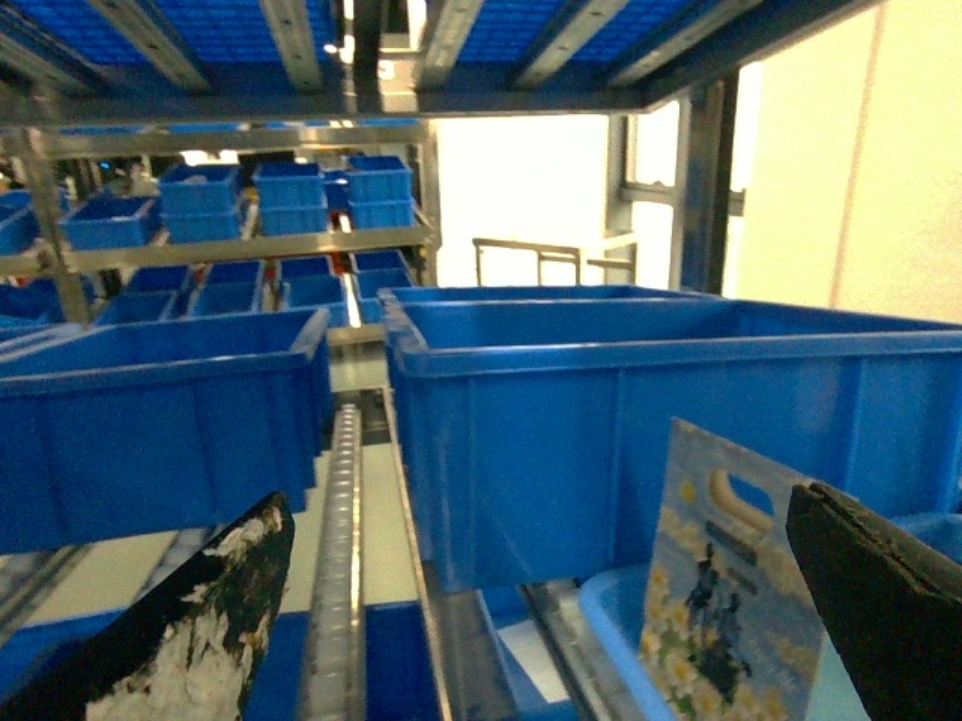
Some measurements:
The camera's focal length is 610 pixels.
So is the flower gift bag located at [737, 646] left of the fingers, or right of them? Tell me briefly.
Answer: Right, as far as I can tell.
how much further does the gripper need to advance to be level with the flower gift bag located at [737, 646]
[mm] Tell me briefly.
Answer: Something like 98 mm.
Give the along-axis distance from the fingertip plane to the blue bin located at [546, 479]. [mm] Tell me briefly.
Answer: 241 mm or so.
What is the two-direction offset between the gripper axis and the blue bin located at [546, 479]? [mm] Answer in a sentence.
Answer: Shift 27 mm to the right and 201 mm down.
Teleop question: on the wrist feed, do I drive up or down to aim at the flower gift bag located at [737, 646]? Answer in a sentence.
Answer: Go down.
